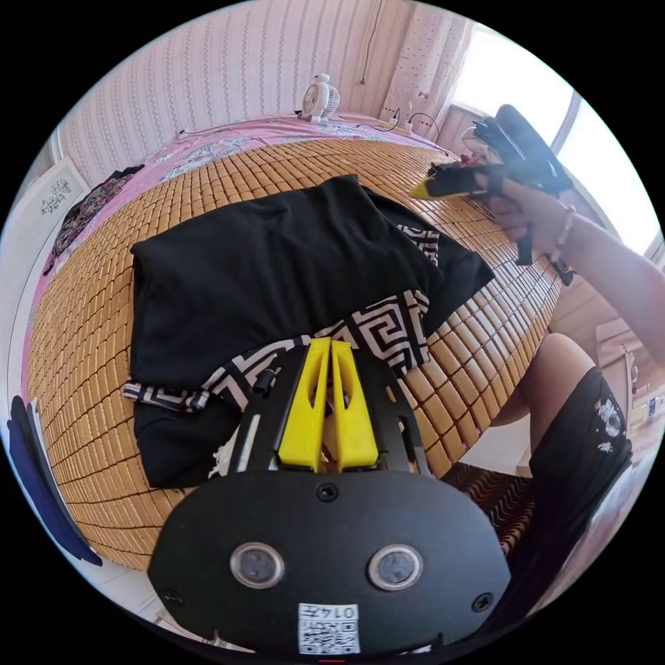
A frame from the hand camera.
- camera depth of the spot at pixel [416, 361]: 209 mm
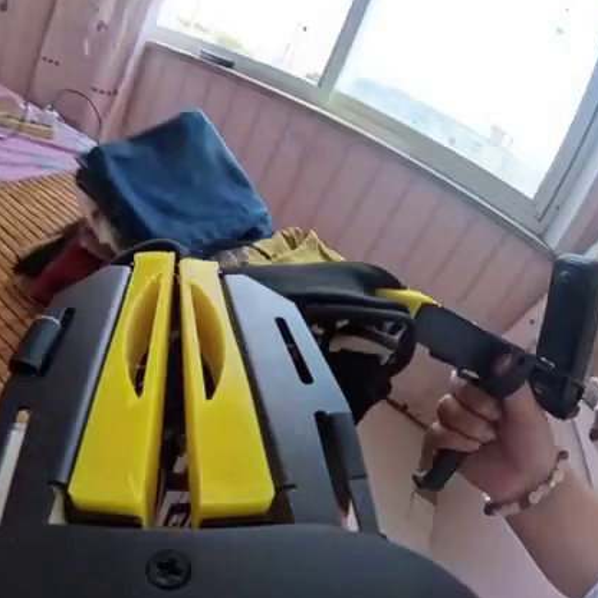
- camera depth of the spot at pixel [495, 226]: 1597 mm
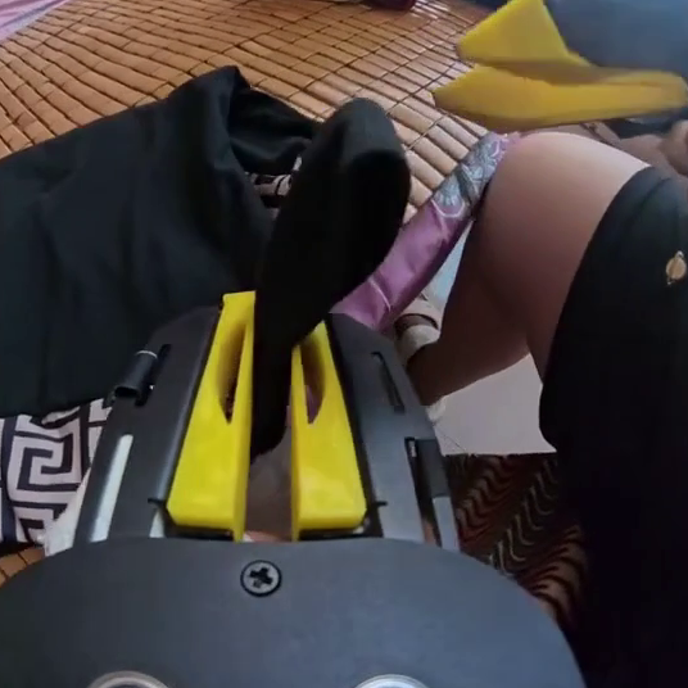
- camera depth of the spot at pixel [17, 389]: 194 mm
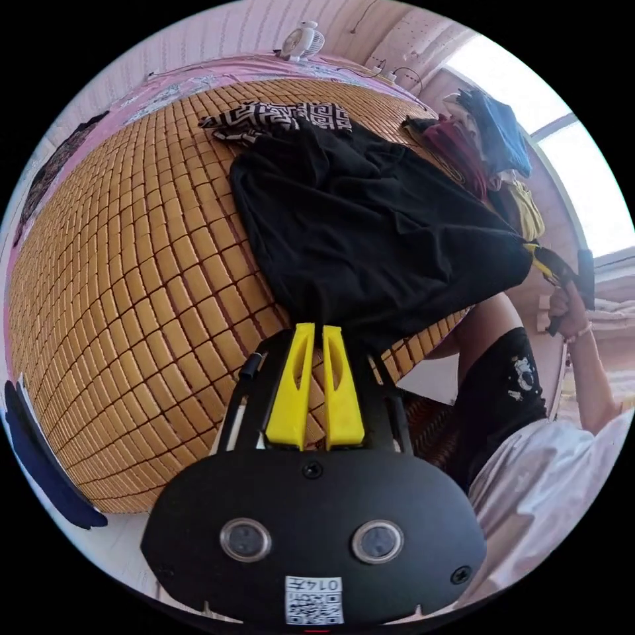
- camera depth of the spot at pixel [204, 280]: 193 mm
